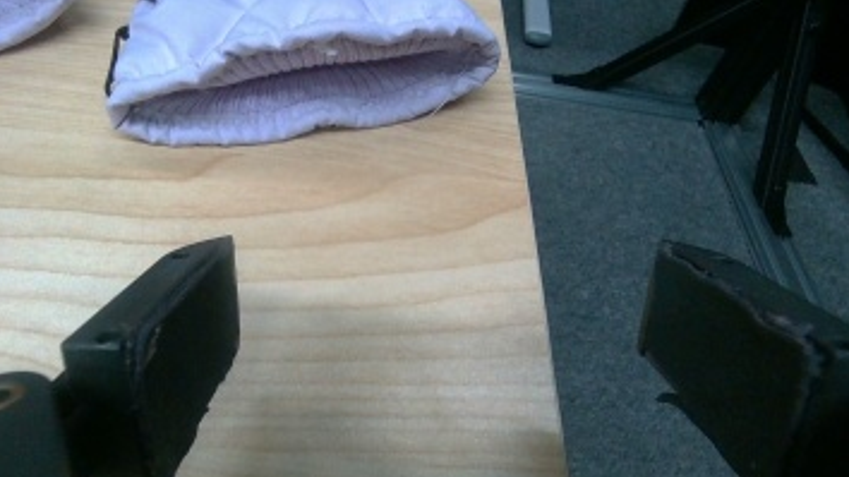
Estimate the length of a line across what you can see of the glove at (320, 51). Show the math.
Physical span ≈ 11.3 cm
Edges: (121, 51), (497, 51)
Apparent span = 497 - 121 = 376 px
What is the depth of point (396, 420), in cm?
11.1
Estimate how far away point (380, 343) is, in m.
0.123
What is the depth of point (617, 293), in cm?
92.3
